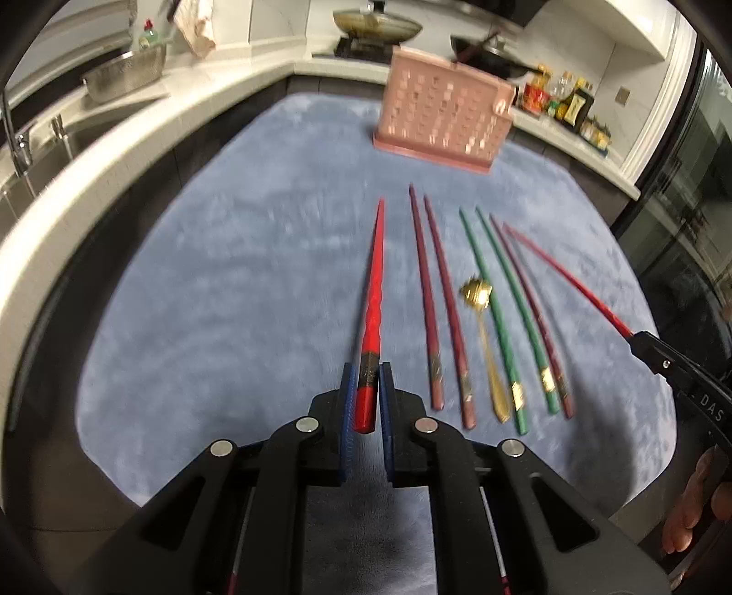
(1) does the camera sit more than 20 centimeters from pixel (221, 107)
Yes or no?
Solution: Yes.
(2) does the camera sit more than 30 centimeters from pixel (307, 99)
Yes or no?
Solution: Yes.
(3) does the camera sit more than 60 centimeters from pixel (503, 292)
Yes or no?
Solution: No.
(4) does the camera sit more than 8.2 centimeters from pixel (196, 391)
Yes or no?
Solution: Yes.
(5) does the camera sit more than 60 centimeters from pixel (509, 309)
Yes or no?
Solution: No.
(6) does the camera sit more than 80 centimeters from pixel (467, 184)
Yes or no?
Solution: No.
